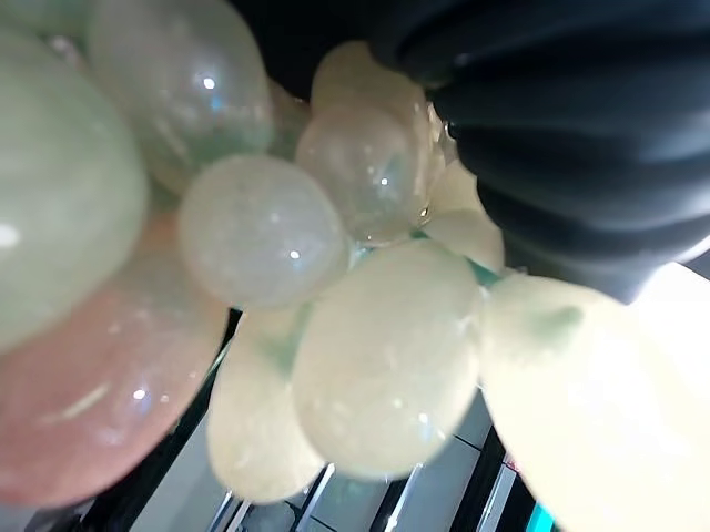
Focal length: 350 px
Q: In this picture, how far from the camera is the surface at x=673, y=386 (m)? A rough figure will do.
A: 0.05
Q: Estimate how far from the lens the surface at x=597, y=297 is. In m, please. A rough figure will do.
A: 0.07
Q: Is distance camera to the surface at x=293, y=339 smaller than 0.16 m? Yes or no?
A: yes
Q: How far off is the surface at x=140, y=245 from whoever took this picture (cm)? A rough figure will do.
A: 6
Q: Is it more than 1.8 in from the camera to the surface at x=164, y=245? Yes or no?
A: yes
